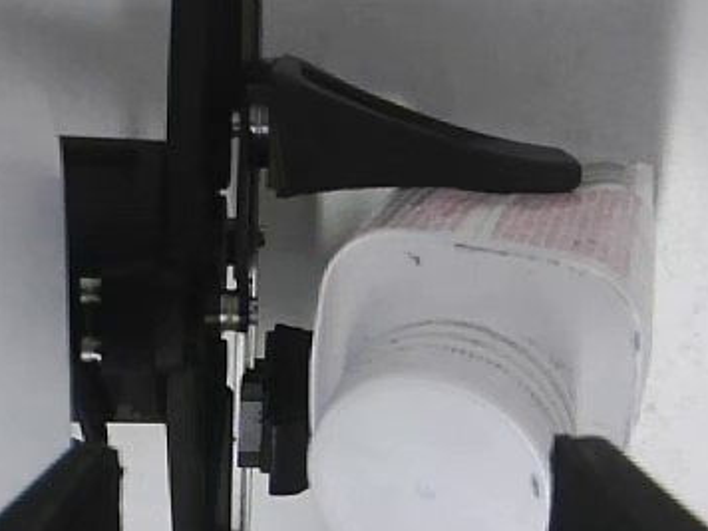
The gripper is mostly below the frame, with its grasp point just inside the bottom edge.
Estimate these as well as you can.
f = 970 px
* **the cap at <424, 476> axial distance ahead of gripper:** 0.9 inches
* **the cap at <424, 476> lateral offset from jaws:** right by 0.5 inches
